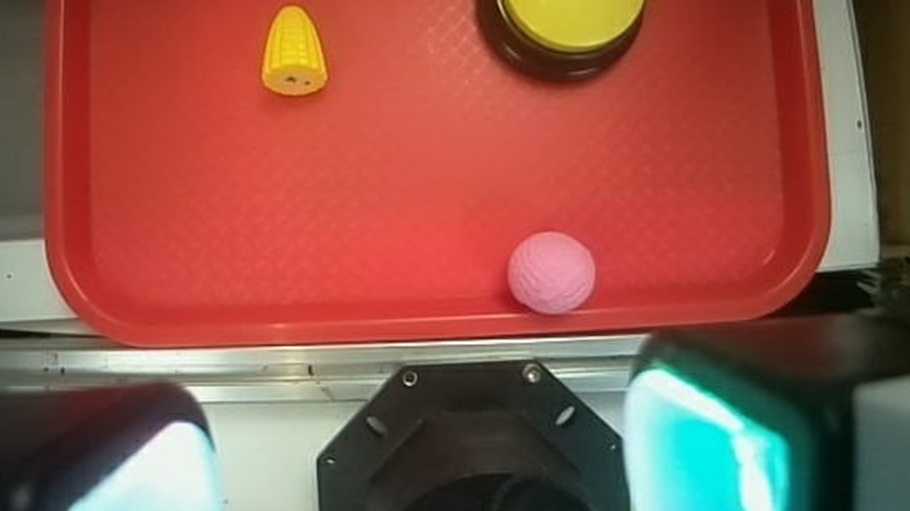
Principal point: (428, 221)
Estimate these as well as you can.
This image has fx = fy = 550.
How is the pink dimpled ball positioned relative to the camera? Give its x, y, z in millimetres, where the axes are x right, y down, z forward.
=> (58, 24, 254)
